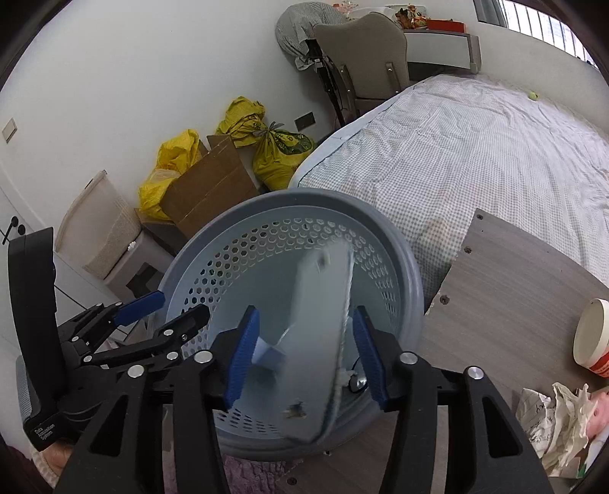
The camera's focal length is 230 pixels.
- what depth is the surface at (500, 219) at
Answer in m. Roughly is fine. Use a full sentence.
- Relative to the camera, the surface at (500, 219) sits at a depth of 0.18 meters.
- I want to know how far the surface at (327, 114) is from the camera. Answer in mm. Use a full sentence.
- From the lens, the surface at (327, 114) is about 1461 millimeters away.
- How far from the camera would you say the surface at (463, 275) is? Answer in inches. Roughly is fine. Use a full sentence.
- From the lens, the surface at (463, 275) is about 7 inches away.
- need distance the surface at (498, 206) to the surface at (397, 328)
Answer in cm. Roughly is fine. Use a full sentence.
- The Euclidean distance from the surface at (498, 206) to the surface at (397, 328) measures 32 centimeters.
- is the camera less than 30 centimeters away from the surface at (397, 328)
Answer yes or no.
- yes
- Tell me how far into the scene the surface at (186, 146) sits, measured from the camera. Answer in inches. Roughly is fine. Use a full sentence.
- The z-distance from the camera to the surface at (186, 146) is 28 inches.
